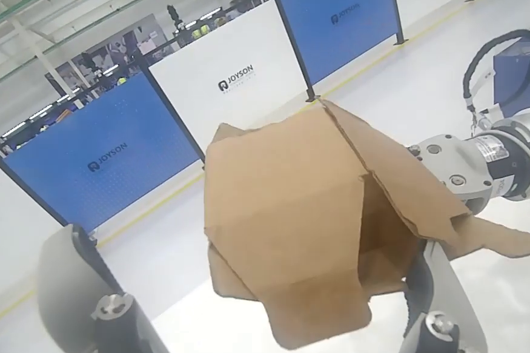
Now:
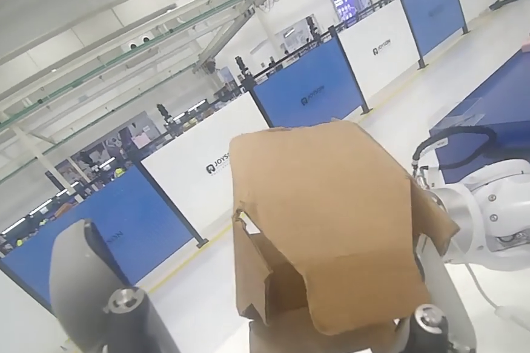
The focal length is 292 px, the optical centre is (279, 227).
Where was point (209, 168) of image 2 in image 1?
[222, 85]
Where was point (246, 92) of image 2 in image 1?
[268, 0]
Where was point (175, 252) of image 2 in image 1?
[181, 172]
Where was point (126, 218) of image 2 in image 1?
[130, 132]
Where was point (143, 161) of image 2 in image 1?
[150, 67]
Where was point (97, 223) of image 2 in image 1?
[100, 133]
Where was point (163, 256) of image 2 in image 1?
[168, 176]
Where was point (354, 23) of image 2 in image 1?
out of view
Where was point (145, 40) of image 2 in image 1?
out of view
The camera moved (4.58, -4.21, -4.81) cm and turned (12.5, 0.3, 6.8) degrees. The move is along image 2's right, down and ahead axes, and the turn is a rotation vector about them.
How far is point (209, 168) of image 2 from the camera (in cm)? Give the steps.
Match in image 1: (222, 85)
Lens distortion: small
Corrected for the turn = (222, 85) rotated by (-12.5, -0.3, -6.8) degrees = (213, 164)
Shift in x = 213 − 209 = 4 px, too small to triangulate
Estimated depth ≈ 330.3 cm
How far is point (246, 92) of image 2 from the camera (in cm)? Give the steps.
Match in image 1: (268, 0)
Lens distortion: too large to triangulate
Estimated depth ≈ 326.1 cm
